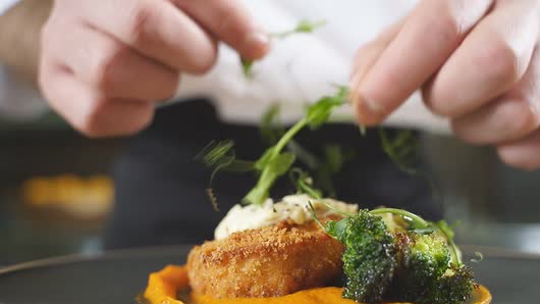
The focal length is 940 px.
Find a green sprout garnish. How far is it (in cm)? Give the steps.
Position in the image: (273, 153)
Edge pixels: (211, 182), (347, 96)
Size in pixels = √((347 − 211)² + (182 − 96)²) = 161 px
True size ≈ 7.9 cm
Distance from the camera = focal length × true size ÷ size in pixels = 940 × 7.9 ÷ 161 = 46.1 cm
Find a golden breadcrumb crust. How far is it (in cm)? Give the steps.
Position in the image: (265, 262)
Edge pixels: (187, 270), (342, 250)
Size in pixels = √((342 − 187)² + (270 − 250)²) = 156 px
True size ≈ 7.1 cm
Distance from the camera = focal length × true size ÷ size in pixels = 940 × 7.1 ÷ 156 = 42.8 cm
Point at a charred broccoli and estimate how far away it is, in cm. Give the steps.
Position in the image: (401, 260)
Edge pixels: (325, 230), (474, 287)
Size in pixels = √((474 − 325)² + (287 − 230)²) = 160 px
True size ≈ 6.7 cm
Distance from the camera = focal length × true size ÷ size in pixels = 940 × 6.7 ÷ 160 = 39.4 cm
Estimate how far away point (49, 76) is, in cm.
52.6
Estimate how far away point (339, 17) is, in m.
0.63
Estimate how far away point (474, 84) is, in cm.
45.2
